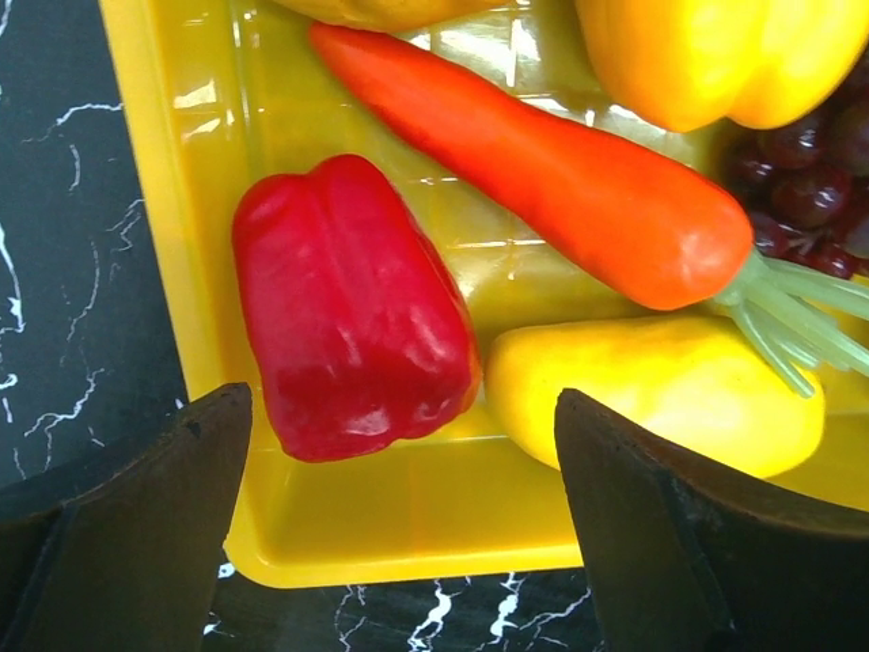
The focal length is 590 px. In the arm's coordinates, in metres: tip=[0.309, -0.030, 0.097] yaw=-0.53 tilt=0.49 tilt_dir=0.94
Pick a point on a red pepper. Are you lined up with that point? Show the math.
Red pepper: pixel (361, 340)
Spot straight below the gripper: (398, 382)
Offset right in the image: about -0.010 m
Offset up in the image: about 0.011 m
Image right, in the arm's axes = (cos(yaw), sin(yaw)) = (cos(-0.53), sin(-0.53)) = (0.863, -0.506)
Image up, in the arm's axes = (-sin(yaw), cos(yaw)) = (0.506, 0.863)
Move = offset right * image right + offset up * image up = -0.010 * (0.863, -0.506) + 0.011 * (0.506, 0.863) = (-0.003, 0.015) m
Target = tip + move = (0.309, -0.030) + (-0.003, 0.015) = (0.306, -0.015) m
Length of the move = sqrt((-0.003)^2 + 0.015^2) = 0.015 m
Lined up (within 0.02 m)? 0.015 < 0.02, so yes
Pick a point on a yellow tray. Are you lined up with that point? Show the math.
Yellow tray: pixel (441, 508)
Spot straight below the gripper: (398, 382)
Offset right in the image: about 0.016 m
Offset up in the image: about -0.066 m
Image right, in the arm's axes = (cos(yaw), sin(yaw)) = (cos(-0.53), sin(-0.53)) = (0.863, -0.506)
Image up, in the arm's axes = (-sin(yaw), cos(yaw)) = (0.506, 0.863)
Move = offset right * image right + offset up * image up = 0.016 * (0.863, -0.506) + (-0.066) * (0.506, 0.863) = (-0.020, -0.065) m
Target = tip + move = (0.309, -0.030) + (-0.020, -0.065) = (0.289, -0.095) m
Length of the move = sqrt((-0.020)^2 + (-0.065)^2) = 0.068 m
Lined up (within 0.02 m)? 0.068 >= 0.02, so no
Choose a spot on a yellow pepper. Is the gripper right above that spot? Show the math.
Yellow pepper: pixel (701, 61)
Spot straight below the gripper: (398, 382)
Offset right in the image: about 0.073 m
Offset up in the image: about 0.080 m
Image right, in the arm's axes = (cos(yaw), sin(yaw)) = (cos(-0.53), sin(-0.53)) = (0.863, -0.506)
Image up, in the arm's axes = (-sin(yaw), cos(yaw)) = (0.506, 0.863)
Move = offset right * image right + offset up * image up = 0.073 * (0.863, -0.506) + 0.080 * (0.506, 0.863) = (0.103, 0.032) m
Target = tip + move = (0.309, -0.030) + (0.103, 0.032) = (0.412, 0.002) m
Length of the move = sqrt(0.103^2 + 0.032^2) = 0.108 m
Lined up (within 0.02 m)? 0.108 >= 0.02, so no
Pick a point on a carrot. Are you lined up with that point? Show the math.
Carrot: pixel (617, 204)
Spot straight below the gripper: (398, 382)
Offset right in the image: about 0.062 m
Offset up in the image: about 0.044 m
Image right, in the arm's axes = (cos(yaw), sin(yaw)) = (cos(-0.53), sin(-0.53)) = (0.863, -0.506)
Image up, in the arm's axes = (-sin(yaw), cos(yaw)) = (0.506, 0.863)
Move = offset right * image right + offset up * image up = 0.062 * (0.863, -0.506) + 0.044 * (0.506, 0.863) = (0.076, 0.007) m
Target = tip + move = (0.309, -0.030) + (0.076, 0.007) = (0.385, -0.023) m
Length of the move = sqrt(0.076^2 + 0.007^2) = 0.076 m
Lined up (within 0.02 m)? 0.076 >= 0.02, so no
